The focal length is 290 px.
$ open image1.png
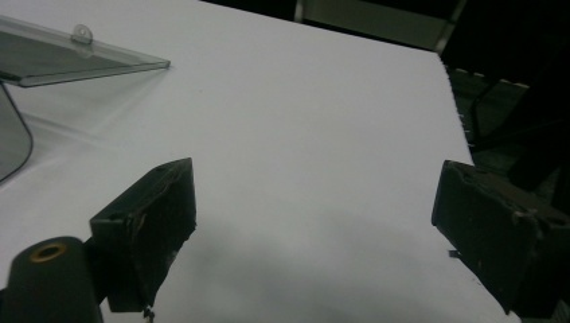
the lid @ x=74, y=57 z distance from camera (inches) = 9.5
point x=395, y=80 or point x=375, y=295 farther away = point x=395, y=80
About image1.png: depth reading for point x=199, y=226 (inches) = 5.6
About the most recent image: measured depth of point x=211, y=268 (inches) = 5.1
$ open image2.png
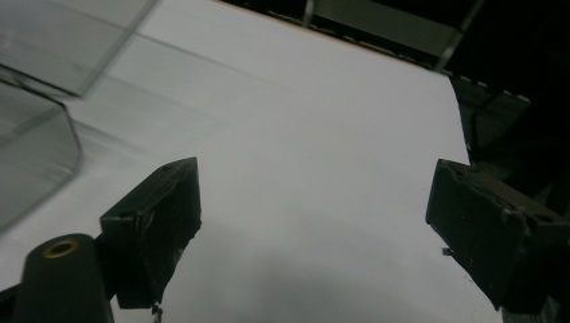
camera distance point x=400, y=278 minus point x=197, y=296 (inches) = 1.1
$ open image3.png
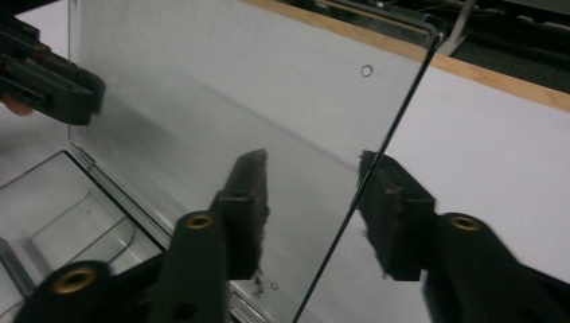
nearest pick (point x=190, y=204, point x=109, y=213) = point x=190, y=204
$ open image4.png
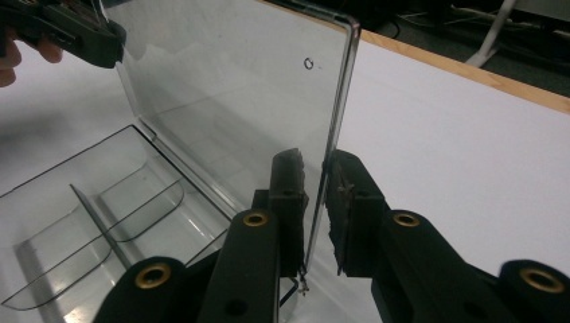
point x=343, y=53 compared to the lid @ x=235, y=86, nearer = point x=343, y=53
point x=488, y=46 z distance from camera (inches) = 54.5
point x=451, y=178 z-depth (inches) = 9.5
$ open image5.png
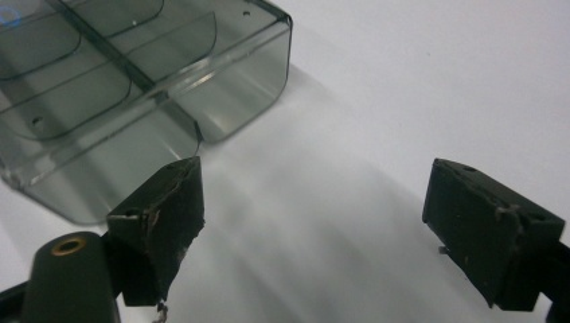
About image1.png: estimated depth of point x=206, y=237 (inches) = 5.5
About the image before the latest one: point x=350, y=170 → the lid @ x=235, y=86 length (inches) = 1.9
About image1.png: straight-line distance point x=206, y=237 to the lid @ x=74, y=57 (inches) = 8.3
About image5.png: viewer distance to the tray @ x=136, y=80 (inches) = 6.8
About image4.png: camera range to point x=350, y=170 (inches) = 3.4
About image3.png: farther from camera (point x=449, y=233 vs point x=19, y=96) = point x=19, y=96
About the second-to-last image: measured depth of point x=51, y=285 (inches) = 7.7
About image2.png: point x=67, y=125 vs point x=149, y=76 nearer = point x=67, y=125
